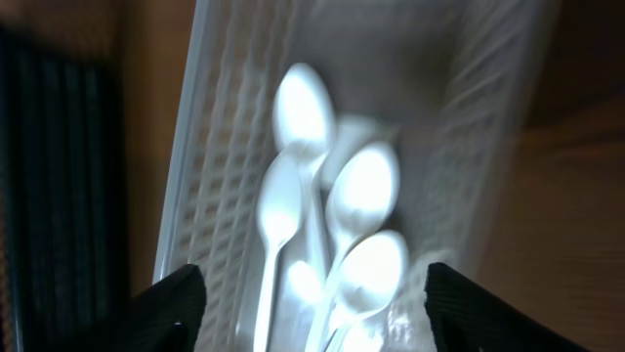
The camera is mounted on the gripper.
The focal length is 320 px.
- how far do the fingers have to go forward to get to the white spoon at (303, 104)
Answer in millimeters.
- 126 mm
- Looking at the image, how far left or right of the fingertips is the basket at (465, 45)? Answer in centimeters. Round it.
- right by 9 cm
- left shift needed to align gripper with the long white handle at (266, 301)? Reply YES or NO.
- YES
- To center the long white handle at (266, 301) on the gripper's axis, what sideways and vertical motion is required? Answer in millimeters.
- left by 31 mm; down by 103 mm
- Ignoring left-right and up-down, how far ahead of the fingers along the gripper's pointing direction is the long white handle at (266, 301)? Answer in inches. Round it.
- 4 in
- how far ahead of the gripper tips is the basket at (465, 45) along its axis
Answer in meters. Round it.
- 0.13 m
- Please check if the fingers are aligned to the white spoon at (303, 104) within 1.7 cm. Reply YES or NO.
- NO
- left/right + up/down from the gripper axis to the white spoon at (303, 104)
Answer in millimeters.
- left by 5 mm; up by 29 mm
